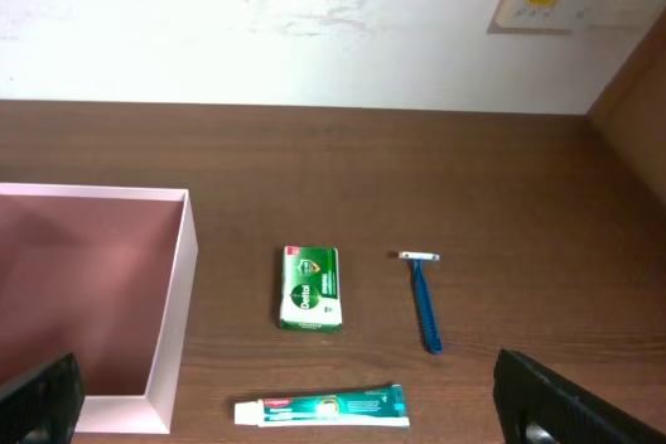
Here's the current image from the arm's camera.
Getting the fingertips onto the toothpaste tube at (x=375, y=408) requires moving 0.081 m right, 0.211 m down and 0.177 m forward.
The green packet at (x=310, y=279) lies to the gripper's right.
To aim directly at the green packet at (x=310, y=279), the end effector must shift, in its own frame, down.
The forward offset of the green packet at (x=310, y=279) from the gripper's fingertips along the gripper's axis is 0.275 m.
